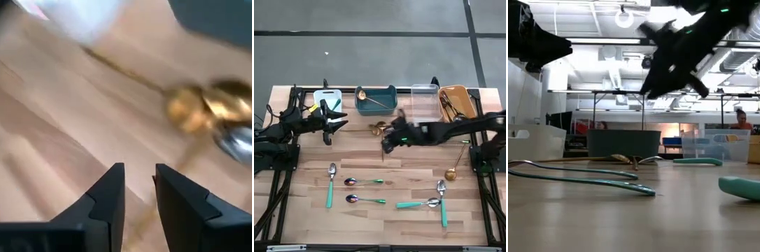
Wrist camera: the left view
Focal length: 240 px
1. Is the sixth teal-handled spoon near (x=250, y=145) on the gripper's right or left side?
Right for the sixth teal-handled spoon near (x=250, y=145).
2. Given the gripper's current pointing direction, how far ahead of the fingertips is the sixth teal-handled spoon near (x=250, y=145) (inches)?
Approximately 3.6 in.
